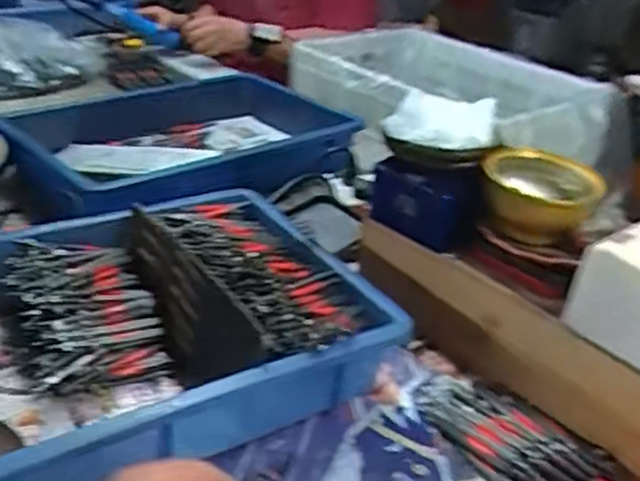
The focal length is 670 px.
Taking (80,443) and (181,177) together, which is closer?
(80,443)

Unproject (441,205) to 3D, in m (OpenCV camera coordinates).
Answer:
(0.115, -0.033, 0.631)

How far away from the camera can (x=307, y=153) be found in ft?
2.969

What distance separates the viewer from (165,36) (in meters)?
1.569

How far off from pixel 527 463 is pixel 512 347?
0.359 ft

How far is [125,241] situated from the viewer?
25.73 inches

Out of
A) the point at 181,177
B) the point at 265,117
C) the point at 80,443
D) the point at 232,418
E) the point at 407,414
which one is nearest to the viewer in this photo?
the point at 80,443

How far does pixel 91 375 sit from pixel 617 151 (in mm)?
999

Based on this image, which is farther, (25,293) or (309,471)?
(25,293)

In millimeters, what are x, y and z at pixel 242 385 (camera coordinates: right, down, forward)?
(-55, 102, 472)

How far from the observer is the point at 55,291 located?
575 mm

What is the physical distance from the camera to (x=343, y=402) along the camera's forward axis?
1.877ft

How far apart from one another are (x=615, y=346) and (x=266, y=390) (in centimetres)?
26.7

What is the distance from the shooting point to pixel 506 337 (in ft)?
1.919

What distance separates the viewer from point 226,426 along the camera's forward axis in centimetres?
48.8

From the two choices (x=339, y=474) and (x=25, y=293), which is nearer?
(x=339, y=474)

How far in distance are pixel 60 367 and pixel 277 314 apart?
17.9 centimetres

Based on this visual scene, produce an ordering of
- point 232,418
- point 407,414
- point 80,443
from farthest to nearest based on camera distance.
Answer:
point 407,414 > point 232,418 > point 80,443

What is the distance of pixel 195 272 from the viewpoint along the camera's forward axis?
57.7 centimetres

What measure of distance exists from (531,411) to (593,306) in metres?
0.116

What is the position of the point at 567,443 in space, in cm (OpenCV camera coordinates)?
(19.5, 16.0, 52.7)

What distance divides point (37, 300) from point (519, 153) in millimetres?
456

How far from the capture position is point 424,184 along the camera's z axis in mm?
634
